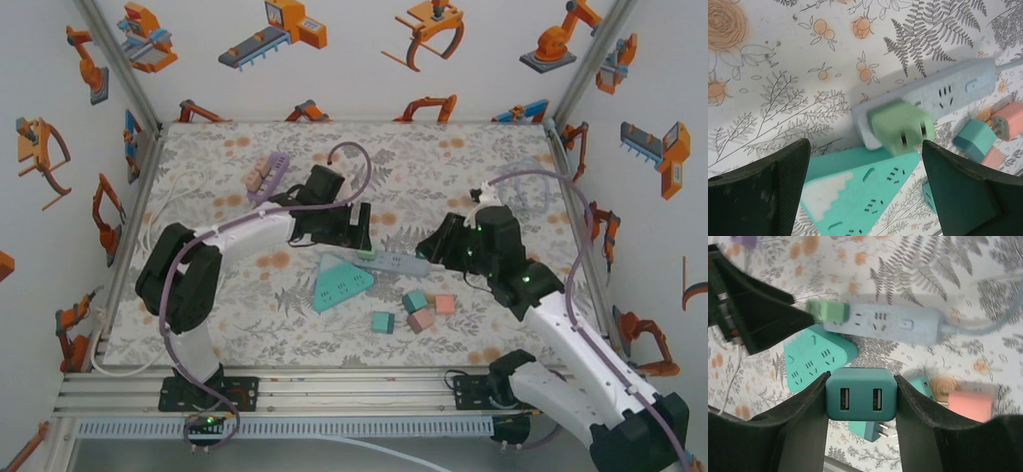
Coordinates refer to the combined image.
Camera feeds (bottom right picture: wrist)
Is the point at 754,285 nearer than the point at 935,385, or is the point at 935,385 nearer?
the point at 935,385

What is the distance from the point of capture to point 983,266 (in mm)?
231

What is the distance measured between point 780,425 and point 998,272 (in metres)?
0.254

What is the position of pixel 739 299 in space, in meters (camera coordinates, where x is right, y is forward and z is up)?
(-0.124, 0.211, 0.054)

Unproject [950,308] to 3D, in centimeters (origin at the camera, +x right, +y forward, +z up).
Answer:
(10.0, 25.4, 5.4)

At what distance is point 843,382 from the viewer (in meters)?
0.118

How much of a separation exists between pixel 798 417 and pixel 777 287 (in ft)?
1.389

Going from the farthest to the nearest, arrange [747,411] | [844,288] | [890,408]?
[747,411]
[844,288]
[890,408]

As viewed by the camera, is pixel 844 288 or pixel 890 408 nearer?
pixel 890 408

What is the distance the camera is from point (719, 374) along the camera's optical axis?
0.620m

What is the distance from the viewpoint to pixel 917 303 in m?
0.276

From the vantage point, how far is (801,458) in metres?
0.077

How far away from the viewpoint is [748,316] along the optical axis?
8.74 inches

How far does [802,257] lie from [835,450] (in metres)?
0.350

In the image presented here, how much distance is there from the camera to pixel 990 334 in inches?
9.18

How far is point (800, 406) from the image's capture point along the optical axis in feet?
0.288

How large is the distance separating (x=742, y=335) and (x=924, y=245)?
0.234 m

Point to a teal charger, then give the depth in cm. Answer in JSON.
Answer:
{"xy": [861, 399], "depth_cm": 11.9}
